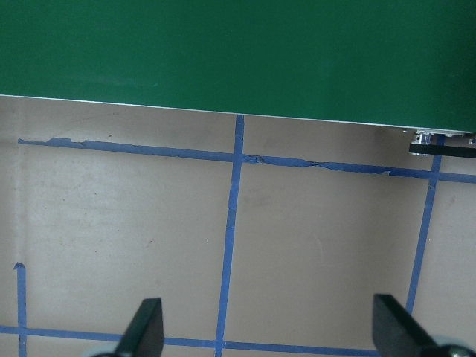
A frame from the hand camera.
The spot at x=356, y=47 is 7 cm above the work surface.
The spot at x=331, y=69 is 7 cm above the work surface.
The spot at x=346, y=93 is 7 cm above the work surface.
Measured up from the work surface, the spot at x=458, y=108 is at 7 cm.
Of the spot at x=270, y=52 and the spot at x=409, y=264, the spot at x=270, y=52 is higher.
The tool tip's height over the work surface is 26 cm.
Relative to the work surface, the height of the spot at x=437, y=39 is 7 cm.
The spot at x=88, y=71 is 7 cm above the work surface.
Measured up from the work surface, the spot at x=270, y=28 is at 7 cm.
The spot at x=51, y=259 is 0 cm above the work surface.
